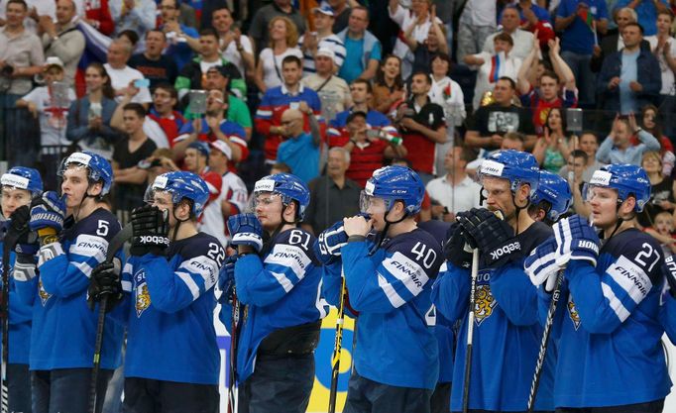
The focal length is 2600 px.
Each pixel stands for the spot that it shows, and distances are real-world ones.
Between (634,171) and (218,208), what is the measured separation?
9.05m

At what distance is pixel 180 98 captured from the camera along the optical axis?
19.3 metres

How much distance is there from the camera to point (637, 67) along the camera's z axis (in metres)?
23.8

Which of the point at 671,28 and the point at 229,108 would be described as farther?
the point at 671,28

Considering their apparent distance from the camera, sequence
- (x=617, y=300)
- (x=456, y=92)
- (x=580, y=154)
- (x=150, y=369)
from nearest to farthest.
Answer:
1. (x=617, y=300)
2. (x=150, y=369)
3. (x=580, y=154)
4. (x=456, y=92)

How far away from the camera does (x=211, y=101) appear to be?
63.7ft

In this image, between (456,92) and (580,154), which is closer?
(580,154)

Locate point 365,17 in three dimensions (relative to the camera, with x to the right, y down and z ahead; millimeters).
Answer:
(260, -1807, 24844)

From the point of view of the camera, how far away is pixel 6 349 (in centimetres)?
1385

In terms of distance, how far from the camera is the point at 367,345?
1192cm

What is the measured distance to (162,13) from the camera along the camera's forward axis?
2442 cm

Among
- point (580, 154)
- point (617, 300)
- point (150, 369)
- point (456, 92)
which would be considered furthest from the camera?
point (456, 92)

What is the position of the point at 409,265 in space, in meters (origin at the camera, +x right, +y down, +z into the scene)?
(0.32, 0.27, 11.64)

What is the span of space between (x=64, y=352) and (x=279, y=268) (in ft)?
3.92

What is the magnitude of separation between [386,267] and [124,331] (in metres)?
2.24

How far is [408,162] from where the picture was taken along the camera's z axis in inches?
737

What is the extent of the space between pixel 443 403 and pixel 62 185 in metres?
2.20

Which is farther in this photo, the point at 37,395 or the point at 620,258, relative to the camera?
the point at 37,395

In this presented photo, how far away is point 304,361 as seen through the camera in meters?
12.7

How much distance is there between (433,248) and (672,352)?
4.61 meters

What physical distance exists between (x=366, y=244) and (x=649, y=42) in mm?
13281

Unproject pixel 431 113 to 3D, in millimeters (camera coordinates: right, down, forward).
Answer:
(690, -686, 19172)

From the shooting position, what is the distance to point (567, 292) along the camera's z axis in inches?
422
